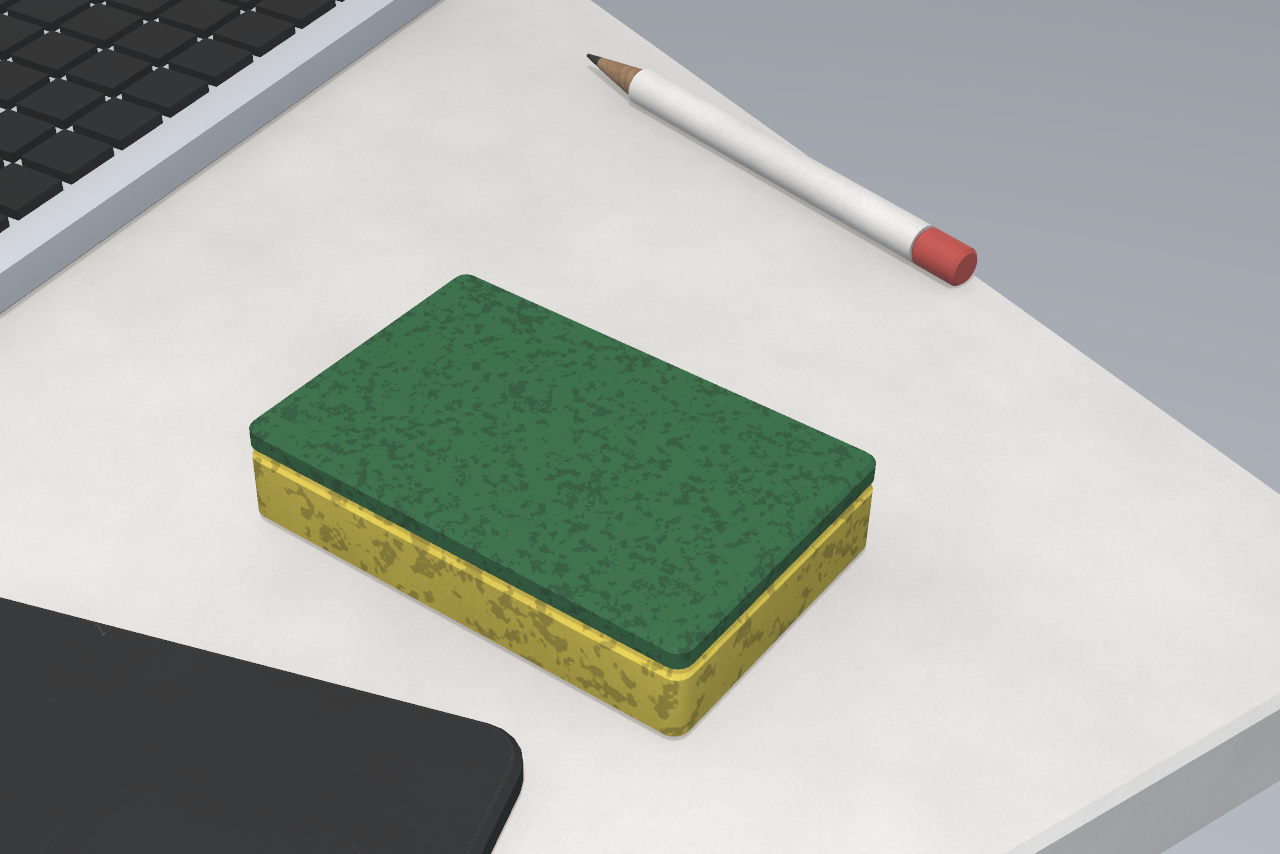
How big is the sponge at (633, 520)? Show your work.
Actual size ≈ 11.3 cm
Edges: (338, 360), (801, 612)
Size in the image = √((801 - 338)² + (612 - 360)²) = 527 px
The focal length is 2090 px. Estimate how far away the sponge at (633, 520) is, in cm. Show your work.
Depth = focal length × actual size / size in the image = 2090 × 11.3 / 527 = 44.8 cm
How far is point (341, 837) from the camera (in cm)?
36.7
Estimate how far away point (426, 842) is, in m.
0.366
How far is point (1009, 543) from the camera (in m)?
0.444
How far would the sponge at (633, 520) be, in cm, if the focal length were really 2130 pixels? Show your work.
Depth = focal length × actual size / size in the image = 2130 × 11.3 / 527 = 45.7 cm
